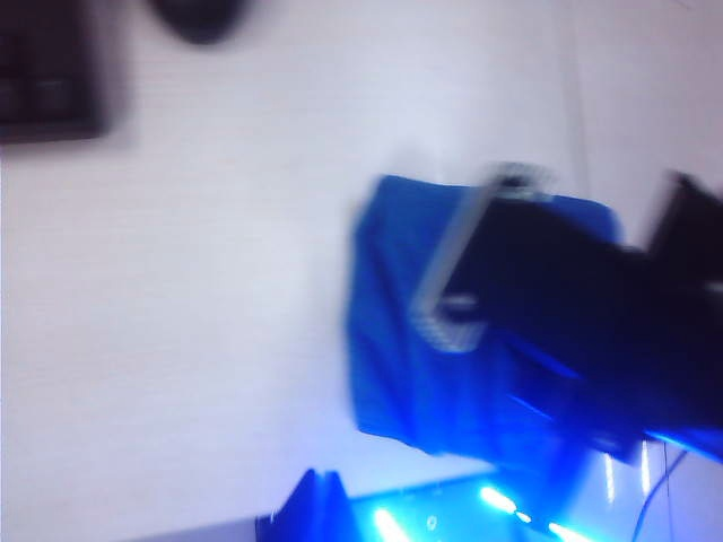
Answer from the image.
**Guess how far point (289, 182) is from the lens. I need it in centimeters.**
29.3 cm

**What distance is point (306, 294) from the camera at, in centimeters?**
29.3 cm

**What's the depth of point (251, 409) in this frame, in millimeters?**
282 mm

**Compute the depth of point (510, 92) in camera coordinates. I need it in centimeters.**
33.3 cm

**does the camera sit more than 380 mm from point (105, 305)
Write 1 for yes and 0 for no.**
0

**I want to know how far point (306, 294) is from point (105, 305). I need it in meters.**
0.103 m

